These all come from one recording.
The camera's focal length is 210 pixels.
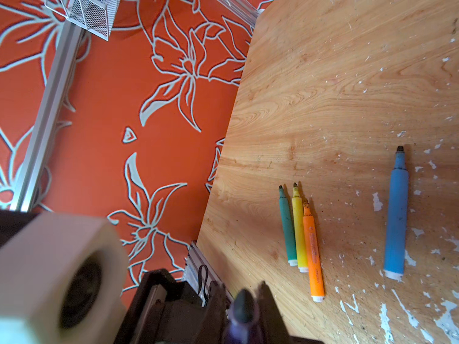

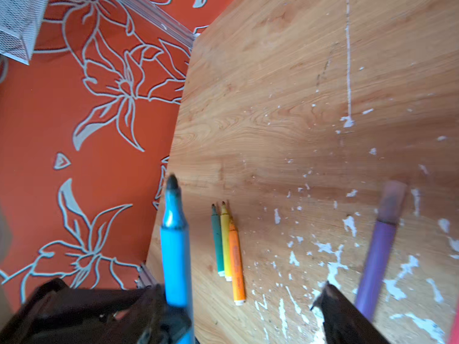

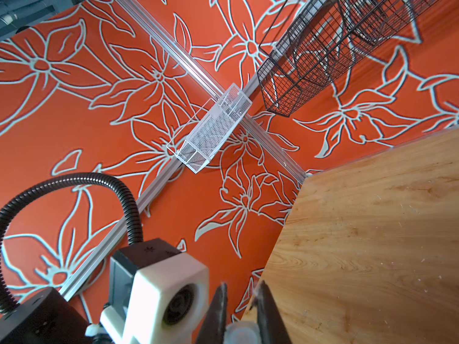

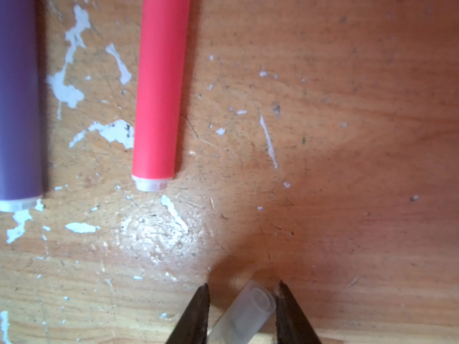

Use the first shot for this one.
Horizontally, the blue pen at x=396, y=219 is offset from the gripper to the right.
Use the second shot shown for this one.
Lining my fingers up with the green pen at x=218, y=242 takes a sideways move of 3.9 centimeters to the left.
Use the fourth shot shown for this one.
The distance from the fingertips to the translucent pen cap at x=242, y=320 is 0.9 centimeters.
